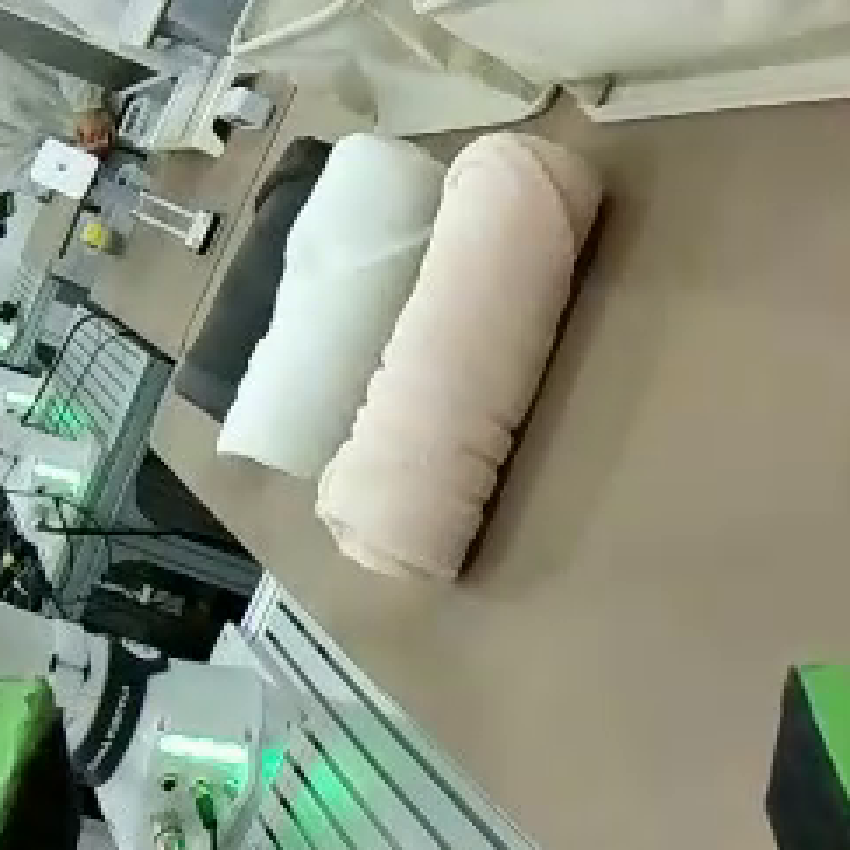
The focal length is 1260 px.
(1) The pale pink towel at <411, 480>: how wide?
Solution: About 0.072 m, judging by the image.
